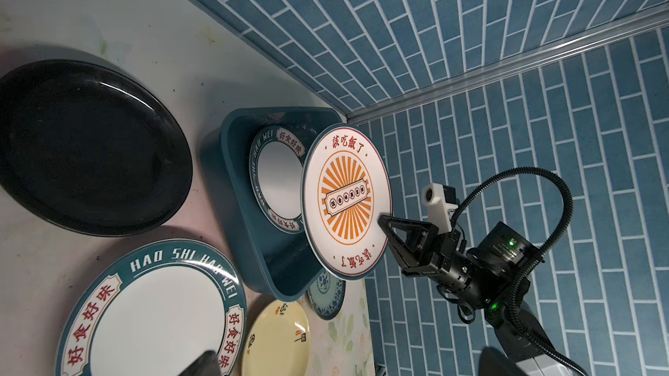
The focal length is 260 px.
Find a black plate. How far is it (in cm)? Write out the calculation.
Location: (84, 144)
Endpoints: (48, 221), (121, 75)
Size in pixels = sqrt((121 - 48)**2 + (221 - 75)**2) = 163 px
Actual size ~ 14.1 cm
Distance = focal length * actual size / size in pixels = 260 * 14.1 / 163 = 22.5 cm
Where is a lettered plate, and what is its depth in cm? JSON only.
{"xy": [278, 152], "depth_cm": 45.3}
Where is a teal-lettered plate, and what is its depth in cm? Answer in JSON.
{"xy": [328, 288], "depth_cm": 57.5}
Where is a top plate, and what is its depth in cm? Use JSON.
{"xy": [346, 182], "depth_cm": 33.0}
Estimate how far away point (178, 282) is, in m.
0.29
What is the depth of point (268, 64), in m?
0.49
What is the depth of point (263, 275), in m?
0.33
